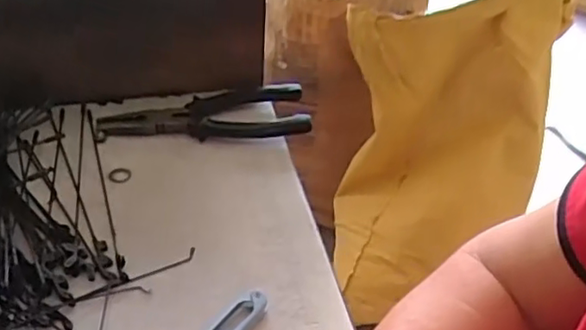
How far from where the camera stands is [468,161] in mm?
1117

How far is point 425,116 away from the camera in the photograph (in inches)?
43.51

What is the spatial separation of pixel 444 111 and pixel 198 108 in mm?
648

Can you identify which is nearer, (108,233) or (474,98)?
(108,233)

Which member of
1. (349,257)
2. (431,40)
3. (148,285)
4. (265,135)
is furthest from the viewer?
(349,257)

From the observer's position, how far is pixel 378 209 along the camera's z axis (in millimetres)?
1297

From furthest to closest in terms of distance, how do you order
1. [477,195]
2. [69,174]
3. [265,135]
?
[477,195] → [265,135] → [69,174]

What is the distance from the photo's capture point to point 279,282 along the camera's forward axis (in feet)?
1.36

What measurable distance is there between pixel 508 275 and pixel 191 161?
26.9 cm

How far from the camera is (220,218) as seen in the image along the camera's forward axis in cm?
46.5

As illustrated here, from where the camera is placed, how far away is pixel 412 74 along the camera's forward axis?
105.8cm

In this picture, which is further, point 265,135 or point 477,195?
point 477,195

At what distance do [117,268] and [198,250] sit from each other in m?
0.06

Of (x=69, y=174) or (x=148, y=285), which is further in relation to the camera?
(x=69, y=174)

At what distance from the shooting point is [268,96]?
1.851ft

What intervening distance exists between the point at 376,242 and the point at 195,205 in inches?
30.80

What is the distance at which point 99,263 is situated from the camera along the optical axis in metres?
0.41

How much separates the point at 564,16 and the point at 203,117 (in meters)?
0.76

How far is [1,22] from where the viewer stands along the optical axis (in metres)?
0.51

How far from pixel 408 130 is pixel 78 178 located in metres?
0.77

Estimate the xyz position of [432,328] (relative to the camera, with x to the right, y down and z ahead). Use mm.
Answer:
(68, 81, 312)

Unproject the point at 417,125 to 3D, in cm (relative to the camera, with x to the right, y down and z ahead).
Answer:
(21.3, -6.7, 112.2)

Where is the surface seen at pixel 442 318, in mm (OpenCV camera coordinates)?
(74, 77, 318)
